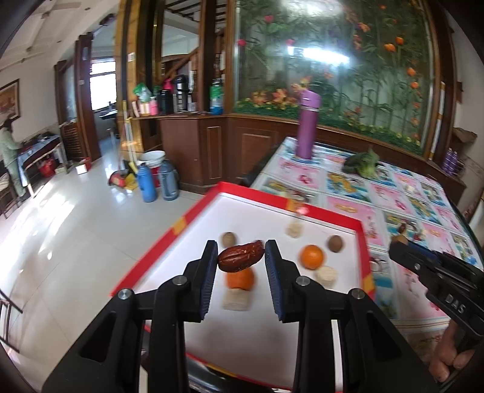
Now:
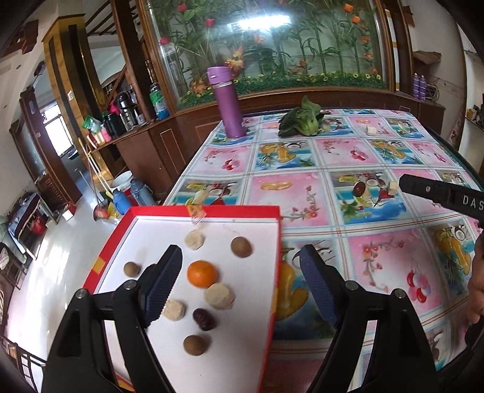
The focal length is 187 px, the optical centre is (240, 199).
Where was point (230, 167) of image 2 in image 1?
[305, 181]
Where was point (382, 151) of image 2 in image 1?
[416, 207]
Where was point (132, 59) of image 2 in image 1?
[206, 48]
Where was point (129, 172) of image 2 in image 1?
[162, 152]
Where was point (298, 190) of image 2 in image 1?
[362, 217]
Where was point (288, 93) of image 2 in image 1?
[338, 133]
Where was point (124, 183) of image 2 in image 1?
[153, 160]
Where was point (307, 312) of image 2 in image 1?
[377, 299]
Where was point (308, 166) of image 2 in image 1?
[367, 201]
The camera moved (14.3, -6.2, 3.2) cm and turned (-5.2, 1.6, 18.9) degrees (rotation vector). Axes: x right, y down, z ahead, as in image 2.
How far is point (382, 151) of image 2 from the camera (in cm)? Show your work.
In image 1: (416, 207)
Lens distortion: too large to triangulate
Estimated depth ≈ 33.4 cm
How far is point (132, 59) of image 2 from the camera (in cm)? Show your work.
In image 1: (206, 48)
Lens distortion: too large to triangulate
Estimated depth ≈ 100.5 cm
